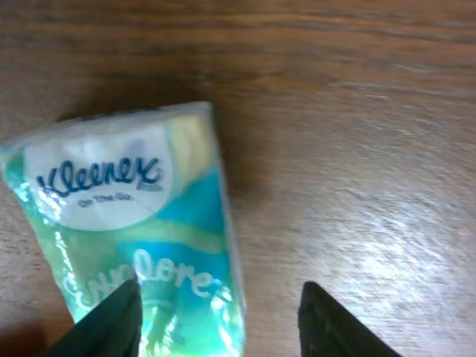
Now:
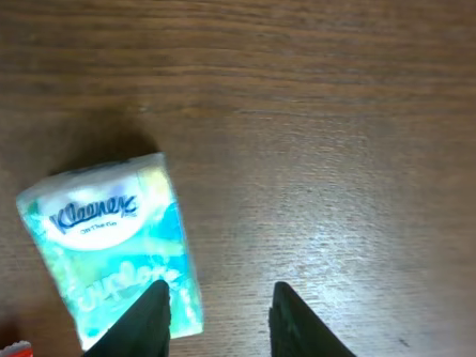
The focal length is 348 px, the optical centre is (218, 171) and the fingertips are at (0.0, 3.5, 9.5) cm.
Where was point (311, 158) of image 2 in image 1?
[439, 159]
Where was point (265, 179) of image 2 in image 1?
[366, 184]
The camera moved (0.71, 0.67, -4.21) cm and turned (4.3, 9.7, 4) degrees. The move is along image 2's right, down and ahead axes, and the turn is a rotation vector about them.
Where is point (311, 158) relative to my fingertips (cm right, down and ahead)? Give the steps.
In image 1: (439, 159)
Lens distortion: small
With the camera's turn undone = (439, 159) rotated by (-4.3, -9.7, -4) degrees = (363, 173)
Parallax in x = 363 - 311 = 52 px
Pixels from centre = 363 - 218 = 145 px
Depth = (focal length · move right - pixels from centre · move ahead) / parallax = (348 · 0.71 - 145 · (-4.21)) / 52 = (247.08 - (-610.45)) / 52 = 857.53 / 52 = 16.5 cm
Right of the camera = (x - centre x) · depth / focal length = (311 - 218) · 16.5 / 348 = 4.4 cm
Down from the camera = (y - centre y) · depth / focal length = (158 - 171) · 16.5 / 348 = -0.6 cm
Offset = (right, down, depth) - fingertips = (4.4, -0.6, 16.5) - (0.0, 3.5, 9.5) = (4.4, -4.1, 7.0) cm
Between the fingers? no
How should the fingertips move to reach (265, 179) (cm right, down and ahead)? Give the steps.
In image 1: (366, 184)
Lens distortion: small
With the camera's turn undone = (366, 184) rotated by (-4.3, -9.7, -4) degrees = (302, 201)
Parallax in x = 302 - 265 = 37 px
Pixels from centre = 302 - 218 = 84 px
Depth = (focal length · move right - pixels from centre · move ahead) / parallax = (348 · 0.71 - 84 · (-4.21)) / 37 = (247.08 - (-353.64)) / 37 = 600.72 / 37 = 16.2 cm
Right of the camera = (x - centre x) · depth / focal length = (265 - 218) · 16.2 / 348 = 2.2 cm
Down from the camera = (y - centre y) · depth / focal length = (179 - 171) · 16.2 / 348 = 0.4 cm
Offset = (right, down, depth) - fingertips = (2.2, 0.4, 16.2) - (0.0, 3.5, 9.5) = (2.2, -3.1, 6.7) cm
Between the fingers? no
